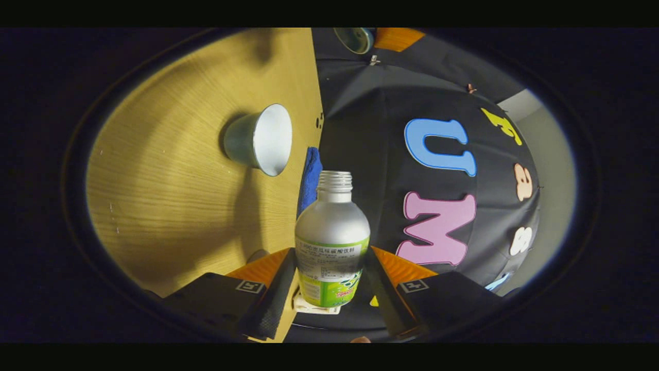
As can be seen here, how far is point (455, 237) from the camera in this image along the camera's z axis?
0.43 meters

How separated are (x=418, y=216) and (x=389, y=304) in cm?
51.5

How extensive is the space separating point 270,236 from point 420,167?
56.5cm

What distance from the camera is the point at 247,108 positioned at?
0.418 feet

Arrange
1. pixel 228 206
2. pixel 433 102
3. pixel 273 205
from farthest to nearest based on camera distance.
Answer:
pixel 433 102 → pixel 273 205 → pixel 228 206

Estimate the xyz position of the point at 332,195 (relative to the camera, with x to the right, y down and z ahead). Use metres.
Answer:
(0.002, -0.002, 0.120)

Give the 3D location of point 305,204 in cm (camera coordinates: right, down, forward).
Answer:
(-6.6, 2.2, 42.6)

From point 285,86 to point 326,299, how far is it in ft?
1.17

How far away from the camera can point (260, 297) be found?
0.195ft

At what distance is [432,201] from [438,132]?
35.6 cm

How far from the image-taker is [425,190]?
499 millimetres

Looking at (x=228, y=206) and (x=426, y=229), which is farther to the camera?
(x=426, y=229)

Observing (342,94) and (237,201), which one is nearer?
(237,201)

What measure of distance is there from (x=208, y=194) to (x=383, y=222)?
1.706 ft

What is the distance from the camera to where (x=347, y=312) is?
45.8 cm

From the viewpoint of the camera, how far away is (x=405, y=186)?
521mm

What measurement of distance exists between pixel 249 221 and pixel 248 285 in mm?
132

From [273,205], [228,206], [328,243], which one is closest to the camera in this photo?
[328,243]

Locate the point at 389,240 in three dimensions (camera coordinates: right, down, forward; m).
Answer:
(0.212, 0.172, 0.501)

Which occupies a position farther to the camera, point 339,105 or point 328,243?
point 339,105

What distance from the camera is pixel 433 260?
44.1cm

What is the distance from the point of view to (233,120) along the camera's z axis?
112 millimetres

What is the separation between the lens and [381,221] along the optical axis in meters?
0.52
